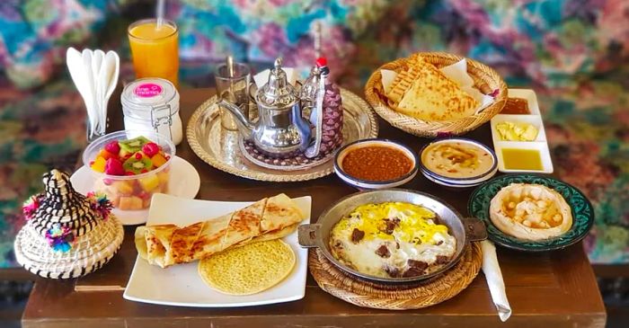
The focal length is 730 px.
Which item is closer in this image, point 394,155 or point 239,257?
point 239,257

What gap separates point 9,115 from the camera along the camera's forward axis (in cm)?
239

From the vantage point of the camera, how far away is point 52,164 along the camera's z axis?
7.45 feet

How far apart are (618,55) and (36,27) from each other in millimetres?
1950

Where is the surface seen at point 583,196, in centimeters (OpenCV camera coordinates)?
(56, 7, 150)

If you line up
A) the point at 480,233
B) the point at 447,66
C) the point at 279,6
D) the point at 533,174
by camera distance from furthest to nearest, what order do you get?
the point at 279,6
the point at 447,66
the point at 533,174
the point at 480,233

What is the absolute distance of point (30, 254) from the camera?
1315mm

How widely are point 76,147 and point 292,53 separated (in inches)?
30.3

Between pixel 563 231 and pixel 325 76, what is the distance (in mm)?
604

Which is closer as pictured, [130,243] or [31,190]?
[130,243]

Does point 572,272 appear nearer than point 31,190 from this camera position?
Yes

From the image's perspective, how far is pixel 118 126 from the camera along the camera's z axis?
182 cm

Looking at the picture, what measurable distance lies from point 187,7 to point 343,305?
1426 mm

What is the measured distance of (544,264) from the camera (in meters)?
1.39

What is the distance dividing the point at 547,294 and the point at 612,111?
1279mm

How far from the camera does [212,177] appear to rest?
5.42 ft

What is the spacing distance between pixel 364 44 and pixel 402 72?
1.96 ft

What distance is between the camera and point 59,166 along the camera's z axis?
228 cm

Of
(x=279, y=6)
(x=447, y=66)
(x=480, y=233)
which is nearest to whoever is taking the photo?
(x=480, y=233)

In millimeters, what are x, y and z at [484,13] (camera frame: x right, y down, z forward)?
(564, -500, 2408)

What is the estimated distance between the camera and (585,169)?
2248 millimetres

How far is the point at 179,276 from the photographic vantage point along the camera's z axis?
1.34 metres

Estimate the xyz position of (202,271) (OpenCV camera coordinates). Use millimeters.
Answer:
(-206, 199, 1342)
